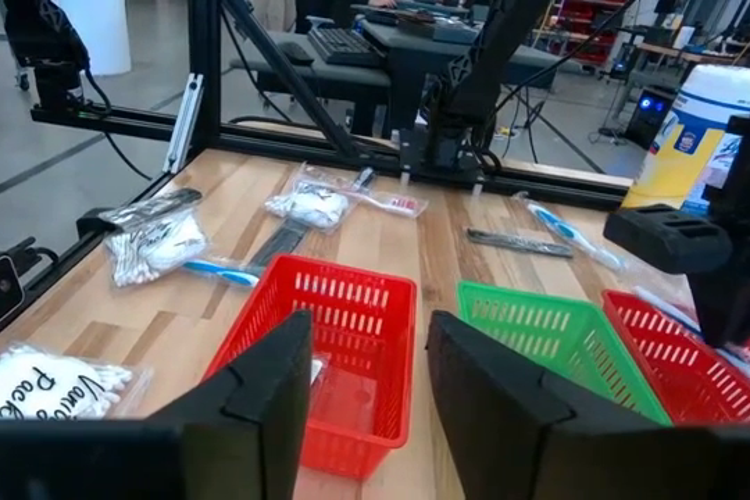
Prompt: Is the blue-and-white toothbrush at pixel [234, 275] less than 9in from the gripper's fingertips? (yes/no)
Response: No.

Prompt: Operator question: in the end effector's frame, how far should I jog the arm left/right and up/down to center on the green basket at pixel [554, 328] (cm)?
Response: Right 16.8cm, then down 12.7cm.

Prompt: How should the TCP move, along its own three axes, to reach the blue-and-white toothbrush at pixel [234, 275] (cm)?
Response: Left 9.7cm, then down 10.7cm, then forward 27.7cm.

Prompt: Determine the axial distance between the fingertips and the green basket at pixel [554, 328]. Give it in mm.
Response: 217mm.

